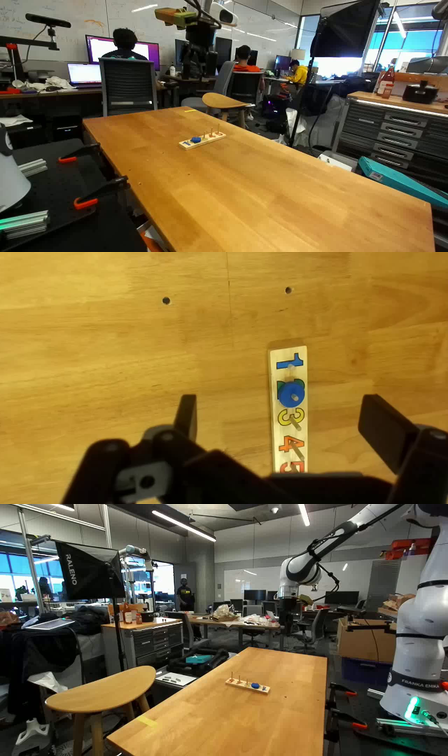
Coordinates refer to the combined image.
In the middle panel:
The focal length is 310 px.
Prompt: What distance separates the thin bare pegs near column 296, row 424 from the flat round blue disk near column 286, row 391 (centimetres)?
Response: Around 5.1 centimetres.

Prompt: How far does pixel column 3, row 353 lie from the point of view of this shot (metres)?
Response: Depth: 0.372 metres.

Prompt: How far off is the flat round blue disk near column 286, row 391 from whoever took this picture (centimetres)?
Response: The depth is 43.2 centimetres.

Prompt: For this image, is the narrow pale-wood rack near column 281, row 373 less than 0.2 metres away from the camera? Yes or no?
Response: no

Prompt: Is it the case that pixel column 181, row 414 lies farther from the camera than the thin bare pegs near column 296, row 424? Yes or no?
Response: no

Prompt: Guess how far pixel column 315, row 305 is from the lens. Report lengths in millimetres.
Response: The camera is 421 millimetres from pixel column 315, row 305.

